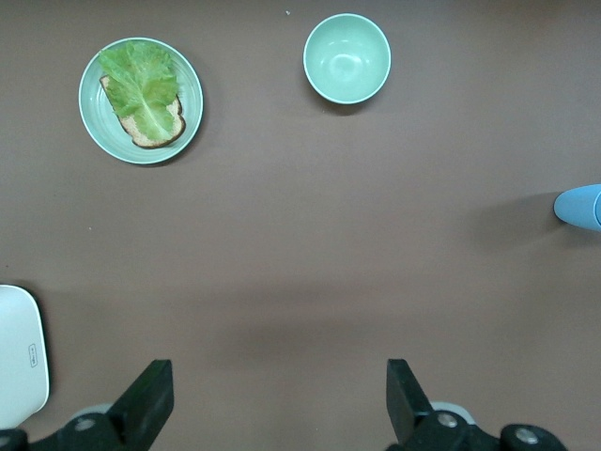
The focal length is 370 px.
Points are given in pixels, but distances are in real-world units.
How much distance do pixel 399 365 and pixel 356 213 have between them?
0.50 m

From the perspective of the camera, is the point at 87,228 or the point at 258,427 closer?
the point at 87,228

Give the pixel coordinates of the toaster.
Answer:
(19, 357)

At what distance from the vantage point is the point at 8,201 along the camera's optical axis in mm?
617

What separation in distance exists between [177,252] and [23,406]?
0.33 meters

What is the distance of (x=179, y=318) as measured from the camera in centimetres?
64.3

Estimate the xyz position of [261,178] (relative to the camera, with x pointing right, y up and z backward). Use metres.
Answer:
(-0.072, 0.088, -0.622)

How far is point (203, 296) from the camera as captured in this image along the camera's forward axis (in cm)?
64.0

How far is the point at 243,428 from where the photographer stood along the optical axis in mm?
664

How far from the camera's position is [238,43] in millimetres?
600

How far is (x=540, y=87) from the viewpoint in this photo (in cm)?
61.6

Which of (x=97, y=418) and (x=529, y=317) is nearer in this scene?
(x=97, y=418)

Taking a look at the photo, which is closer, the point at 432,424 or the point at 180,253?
the point at 432,424

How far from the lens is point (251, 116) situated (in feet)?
2.01

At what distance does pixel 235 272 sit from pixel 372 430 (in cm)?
38.9

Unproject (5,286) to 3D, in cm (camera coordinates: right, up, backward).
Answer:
(-50.0, -9.5, -60.4)

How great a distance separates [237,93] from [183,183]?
17.7 cm

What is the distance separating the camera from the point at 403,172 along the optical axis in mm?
625
